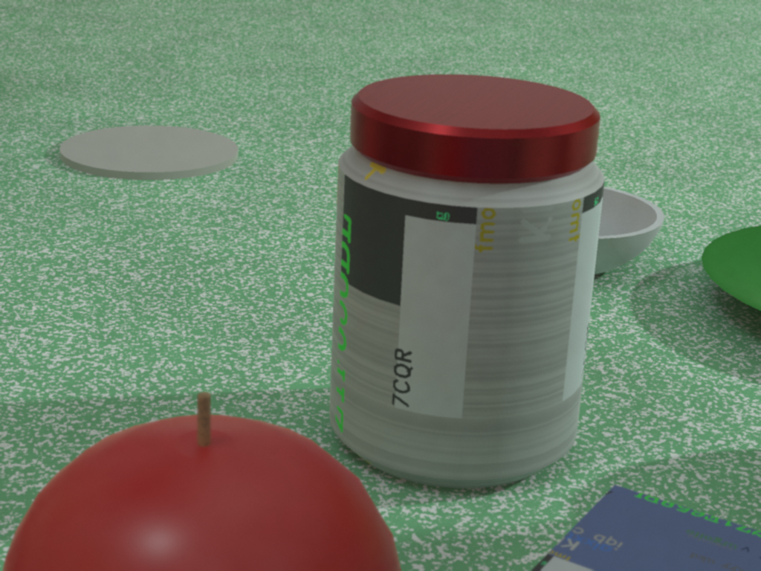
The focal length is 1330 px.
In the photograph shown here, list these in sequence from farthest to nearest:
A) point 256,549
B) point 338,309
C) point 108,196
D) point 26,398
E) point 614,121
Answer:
point 614,121, point 108,196, point 26,398, point 338,309, point 256,549

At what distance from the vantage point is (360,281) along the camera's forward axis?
37.6cm

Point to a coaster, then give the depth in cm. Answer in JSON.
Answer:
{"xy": [149, 152], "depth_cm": 69.2}

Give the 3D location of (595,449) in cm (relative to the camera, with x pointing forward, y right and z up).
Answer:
(41.5, 6.7, -5.1)

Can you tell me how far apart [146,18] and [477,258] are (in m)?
0.776

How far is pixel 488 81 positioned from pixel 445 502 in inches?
4.98

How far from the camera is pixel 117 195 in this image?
635 mm

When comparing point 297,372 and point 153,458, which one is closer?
point 153,458

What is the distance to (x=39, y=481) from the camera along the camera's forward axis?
1.252ft

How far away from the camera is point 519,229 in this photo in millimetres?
356

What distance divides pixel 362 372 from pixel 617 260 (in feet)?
0.635

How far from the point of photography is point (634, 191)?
2.234 ft

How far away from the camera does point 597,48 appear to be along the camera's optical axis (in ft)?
3.419

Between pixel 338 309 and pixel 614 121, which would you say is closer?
pixel 338 309

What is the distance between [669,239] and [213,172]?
0.230m

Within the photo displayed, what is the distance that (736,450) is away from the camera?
16.51 inches

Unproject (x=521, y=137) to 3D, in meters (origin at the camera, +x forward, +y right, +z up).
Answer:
(0.350, 0.037, 0.039)

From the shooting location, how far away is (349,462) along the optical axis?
401mm
